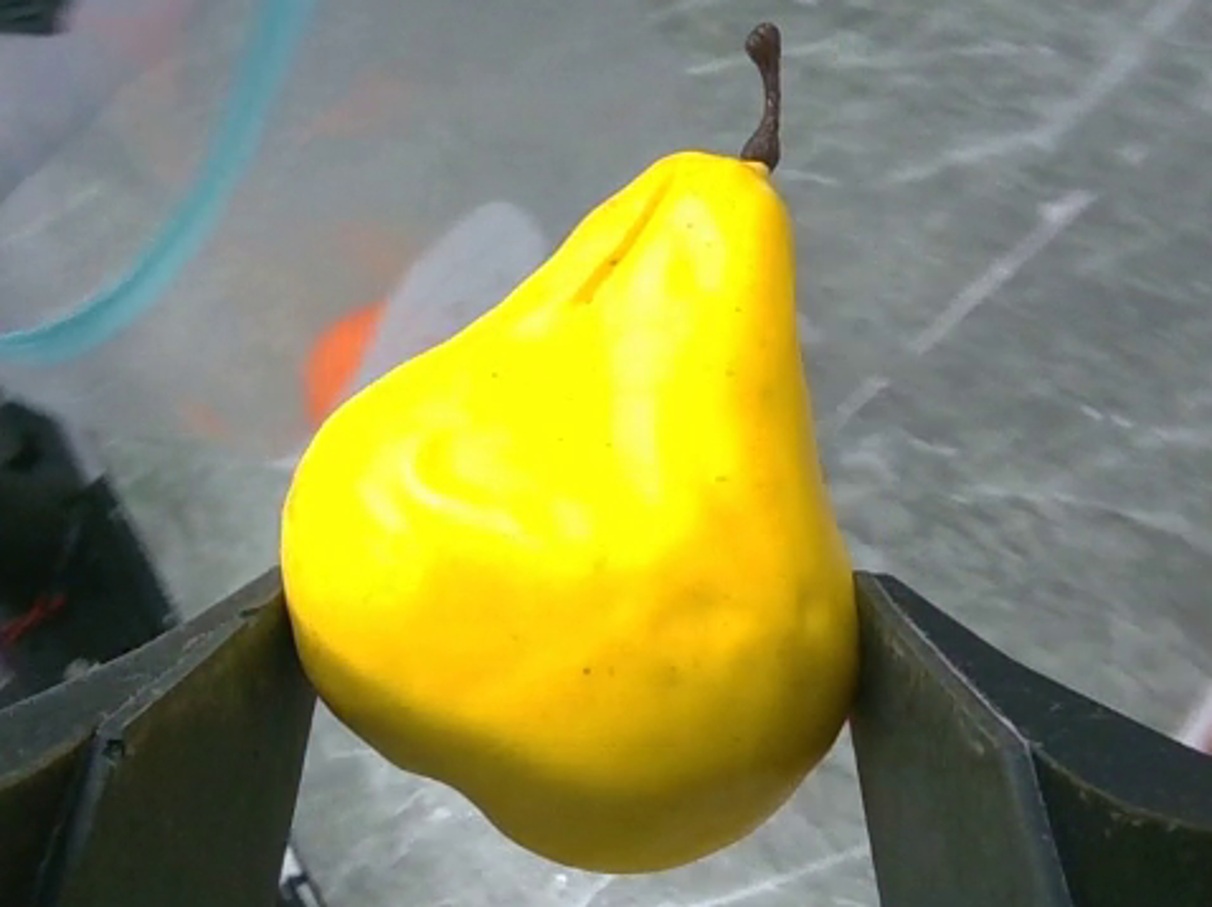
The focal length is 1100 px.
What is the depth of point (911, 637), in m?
0.115
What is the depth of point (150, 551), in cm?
55.4
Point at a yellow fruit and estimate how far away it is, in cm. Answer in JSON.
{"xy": [564, 551], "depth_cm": 11.5}
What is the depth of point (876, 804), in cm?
12.9
